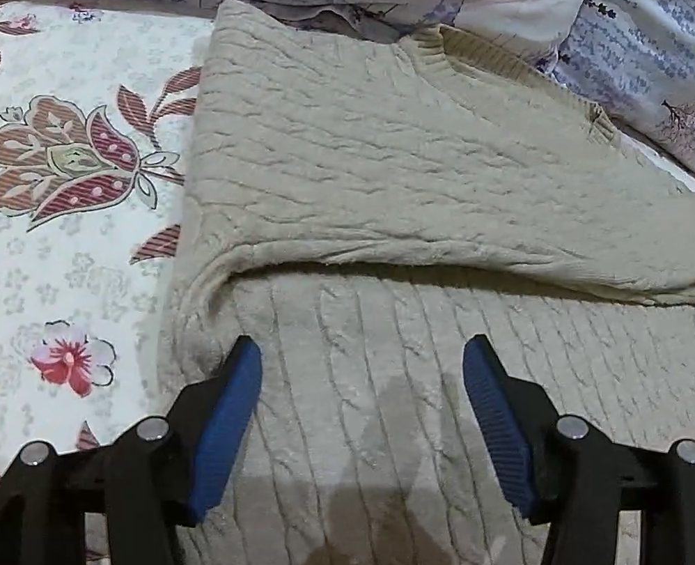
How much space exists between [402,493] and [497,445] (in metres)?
0.040

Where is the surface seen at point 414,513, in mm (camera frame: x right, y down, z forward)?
(19, 68, 112)

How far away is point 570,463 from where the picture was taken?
0.223ft

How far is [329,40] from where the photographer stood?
22.4cm

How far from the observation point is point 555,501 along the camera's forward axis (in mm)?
63

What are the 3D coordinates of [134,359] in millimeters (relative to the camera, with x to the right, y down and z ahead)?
(-63, 24, 115)

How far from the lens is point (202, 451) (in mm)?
75

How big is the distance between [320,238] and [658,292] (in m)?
0.212

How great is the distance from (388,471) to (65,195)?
0.473ft

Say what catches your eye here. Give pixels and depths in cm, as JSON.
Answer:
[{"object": "sweater", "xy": [401, 149], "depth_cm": 17.7}]

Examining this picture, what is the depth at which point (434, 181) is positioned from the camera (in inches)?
6.76

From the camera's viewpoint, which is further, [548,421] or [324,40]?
[324,40]

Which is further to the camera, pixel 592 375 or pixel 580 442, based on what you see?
pixel 592 375

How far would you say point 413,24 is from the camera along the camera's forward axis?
0.812 ft

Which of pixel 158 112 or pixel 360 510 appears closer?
pixel 360 510

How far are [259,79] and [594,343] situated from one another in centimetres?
19.3

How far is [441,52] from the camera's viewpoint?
0.257 meters

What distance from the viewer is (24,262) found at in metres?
0.112
